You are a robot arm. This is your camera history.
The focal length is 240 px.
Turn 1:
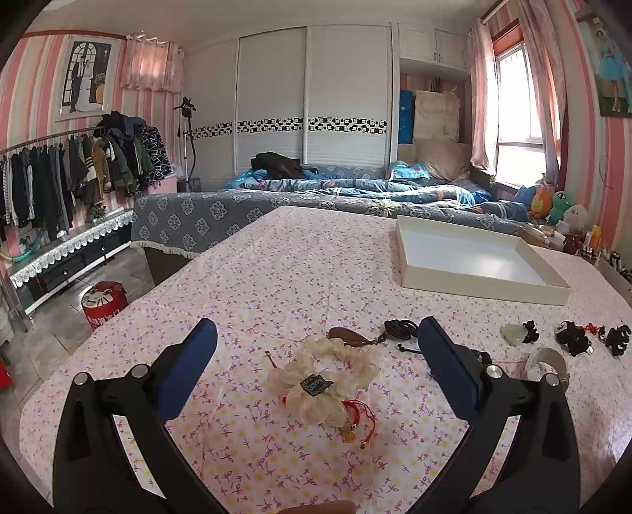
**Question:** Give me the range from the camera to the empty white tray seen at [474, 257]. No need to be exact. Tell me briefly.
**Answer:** 0.4 metres from the camera.

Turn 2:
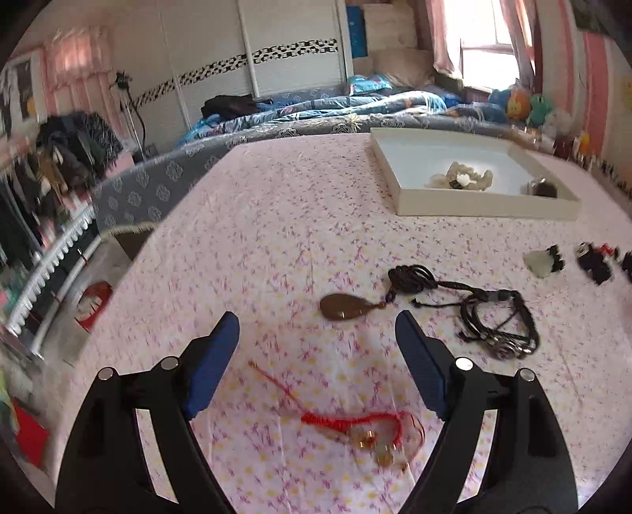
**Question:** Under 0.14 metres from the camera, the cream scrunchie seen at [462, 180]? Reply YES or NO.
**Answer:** NO.

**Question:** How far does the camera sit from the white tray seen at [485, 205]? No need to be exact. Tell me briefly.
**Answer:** About 0.2 metres.

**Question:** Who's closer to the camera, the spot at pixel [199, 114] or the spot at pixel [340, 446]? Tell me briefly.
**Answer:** It looks like the spot at pixel [340, 446] is nearer.

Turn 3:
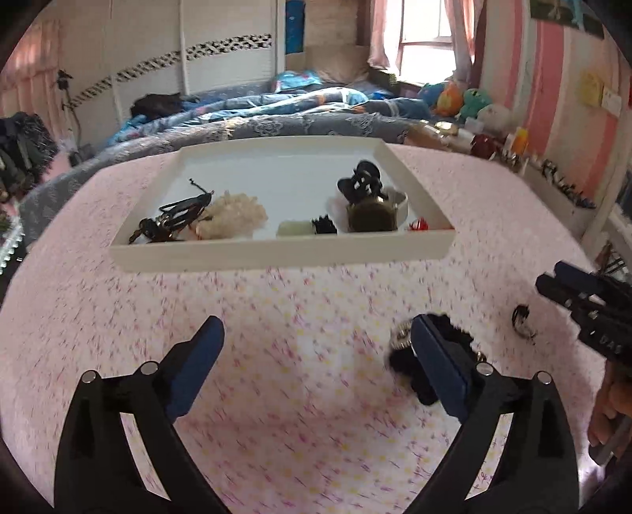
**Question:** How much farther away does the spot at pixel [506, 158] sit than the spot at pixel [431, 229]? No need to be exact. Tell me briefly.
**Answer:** About 0.3 metres further away.

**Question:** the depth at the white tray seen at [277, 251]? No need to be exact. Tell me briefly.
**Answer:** Roughly 0.2 metres from the viewpoint.

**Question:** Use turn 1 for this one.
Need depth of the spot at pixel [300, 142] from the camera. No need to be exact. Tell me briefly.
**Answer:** About 2.7 metres.

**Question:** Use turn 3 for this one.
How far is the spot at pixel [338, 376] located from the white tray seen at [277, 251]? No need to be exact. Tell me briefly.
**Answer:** Around 0.1 metres, point to point.

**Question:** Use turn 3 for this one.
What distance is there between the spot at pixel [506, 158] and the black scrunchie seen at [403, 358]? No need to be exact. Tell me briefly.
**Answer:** Looks like 0.7 metres.

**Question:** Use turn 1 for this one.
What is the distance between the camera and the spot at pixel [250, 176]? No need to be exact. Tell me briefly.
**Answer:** Depth: 2.2 metres.

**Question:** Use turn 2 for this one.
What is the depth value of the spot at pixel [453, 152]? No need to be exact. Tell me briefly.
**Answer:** 0.4 metres, roughly.

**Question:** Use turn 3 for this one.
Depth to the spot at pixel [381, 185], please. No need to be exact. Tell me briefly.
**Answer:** Around 0.2 metres.

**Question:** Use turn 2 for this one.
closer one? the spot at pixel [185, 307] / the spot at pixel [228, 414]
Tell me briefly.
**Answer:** The nearer one is the spot at pixel [228, 414].

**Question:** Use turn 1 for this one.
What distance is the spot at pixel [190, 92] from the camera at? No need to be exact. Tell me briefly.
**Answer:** About 2.6 metres from the camera.

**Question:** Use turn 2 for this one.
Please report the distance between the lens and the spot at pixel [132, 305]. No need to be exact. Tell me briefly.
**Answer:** 0.2 metres from the camera.

